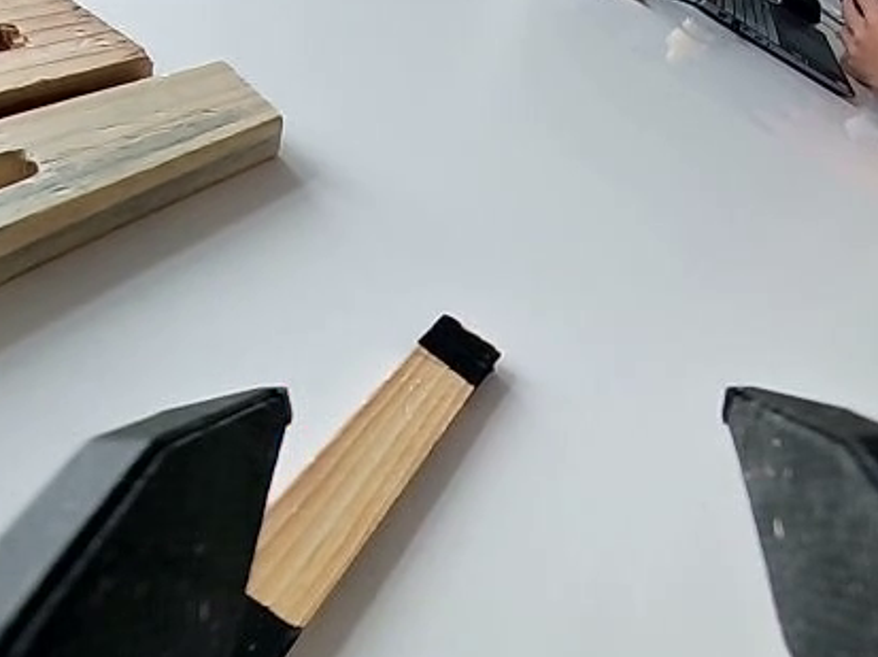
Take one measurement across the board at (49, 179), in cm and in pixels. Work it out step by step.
True size ≈ 3.6 cm
Opposite edges: (20, 115), (79, 242)
Apparent size = √((79 − 20)² + (242 − 115)²) = 140 px
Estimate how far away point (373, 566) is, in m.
0.15
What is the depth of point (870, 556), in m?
0.06
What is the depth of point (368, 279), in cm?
20.8
